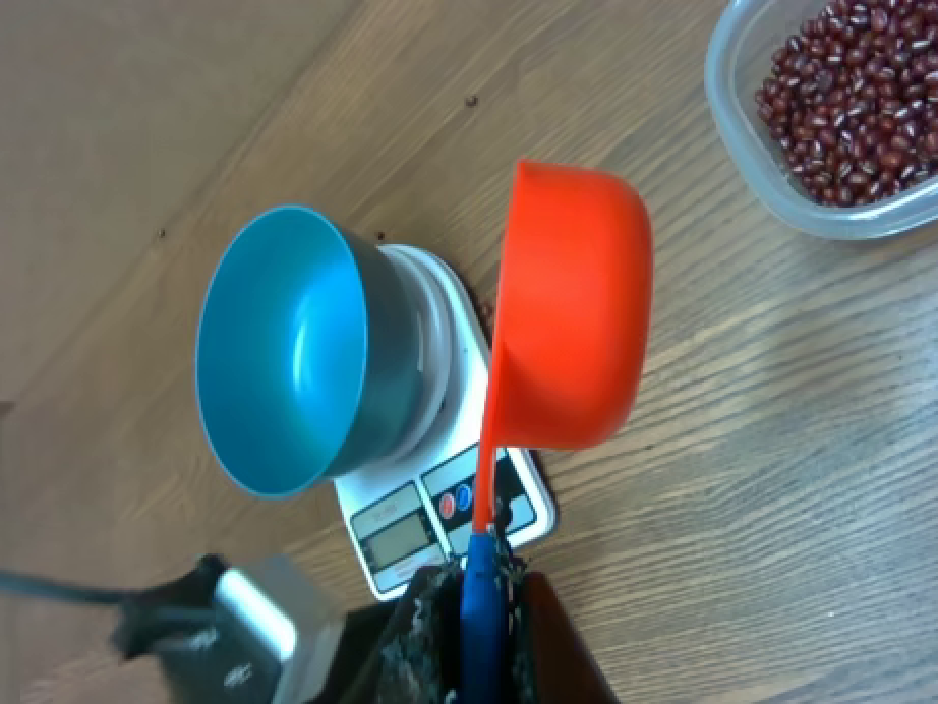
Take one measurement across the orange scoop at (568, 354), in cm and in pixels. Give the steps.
True size ≈ 2.7 cm
Opposite edges: (493, 345), (641, 363)
Apparent size = √((641 - 493)² + (363 - 345)²) = 149 px
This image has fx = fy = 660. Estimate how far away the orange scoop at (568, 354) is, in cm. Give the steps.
Depth = focal length · true size / apparent size = 660 · 2.7 / 149 = 12.0 cm
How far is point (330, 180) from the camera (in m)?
0.525
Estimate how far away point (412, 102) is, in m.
0.474
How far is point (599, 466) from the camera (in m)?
0.361
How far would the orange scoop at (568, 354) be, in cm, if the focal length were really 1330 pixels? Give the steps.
Depth = focal length · true size / apparent size = 1330 · 2.7 / 149 = 24.1 cm
